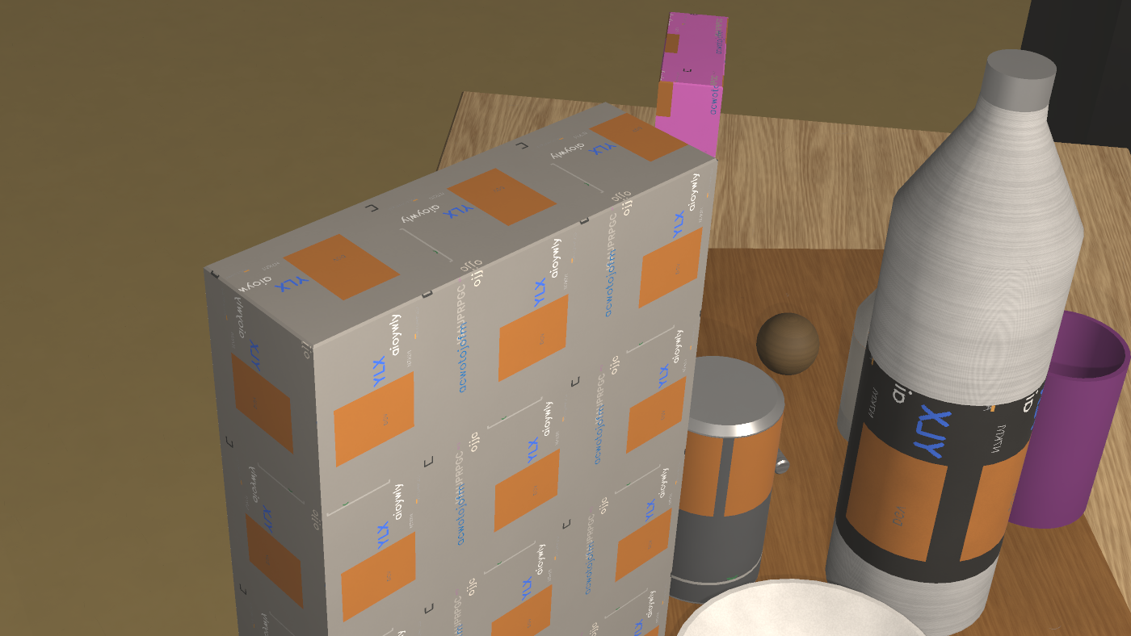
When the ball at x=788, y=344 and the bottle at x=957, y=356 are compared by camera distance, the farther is the ball.
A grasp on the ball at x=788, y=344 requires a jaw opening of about 3.9 cm.
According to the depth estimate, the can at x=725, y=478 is 81.8 cm from the camera.
